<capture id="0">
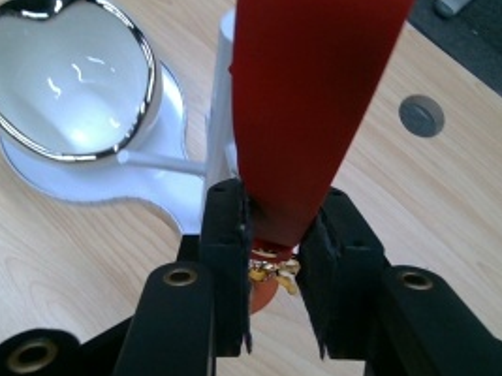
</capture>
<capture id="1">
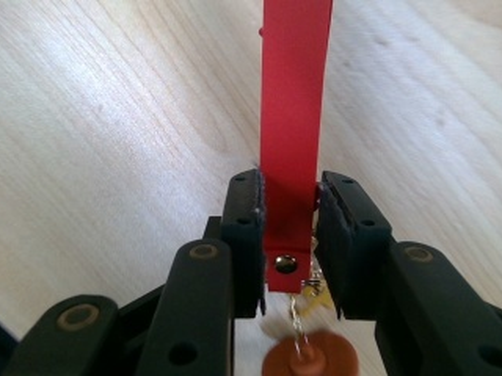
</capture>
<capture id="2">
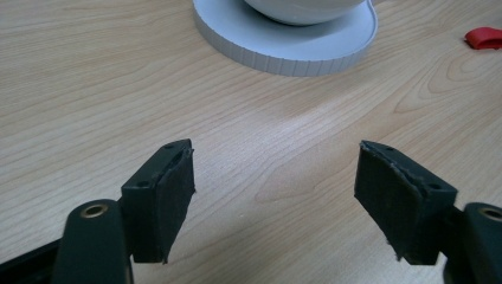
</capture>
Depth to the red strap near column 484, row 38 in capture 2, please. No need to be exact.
The estimated depth of the red strap near column 484, row 38 in capture 2 from the camera is 241mm.
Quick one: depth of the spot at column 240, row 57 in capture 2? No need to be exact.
The spot at column 240, row 57 in capture 2 has a depth from the camera of 198mm.
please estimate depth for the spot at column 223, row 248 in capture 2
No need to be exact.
The estimated depth of the spot at column 223, row 248 in capture 2 from the camera is 127mm.
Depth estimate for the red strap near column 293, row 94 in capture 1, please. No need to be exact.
The red strap near column 293, row 94 in capture 1 sits 82mm from the camera.
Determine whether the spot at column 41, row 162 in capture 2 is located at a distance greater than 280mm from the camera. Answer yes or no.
no
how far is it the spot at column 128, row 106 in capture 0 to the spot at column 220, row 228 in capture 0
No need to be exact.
As the crow flies, the spot at column 128, row 106 in capture 0 to the spot at column 220, row 228 in capture 0 is 310mm.
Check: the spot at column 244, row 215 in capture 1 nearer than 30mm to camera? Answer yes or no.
no
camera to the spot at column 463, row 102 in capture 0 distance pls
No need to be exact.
The distance from the camera to the spot at column 463, row 102 in capture 0 is 435mm.
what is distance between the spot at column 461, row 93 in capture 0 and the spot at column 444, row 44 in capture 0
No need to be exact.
The direct distance between the spot at column 461, row 93 in capture 0 and the spot at column 444, row 44 in capture 0 works out to 980mm.
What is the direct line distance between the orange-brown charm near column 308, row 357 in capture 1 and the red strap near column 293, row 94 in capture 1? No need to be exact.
Measured point to point, the orange-brown charm near column 308, row 357 in capture 1 and the red strap near column 293, row 94 in capture 1 are 129mm apart.
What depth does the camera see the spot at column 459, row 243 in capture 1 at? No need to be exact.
The camera depth at the spot at column 459, row 243 in capture 1 is 154mm.
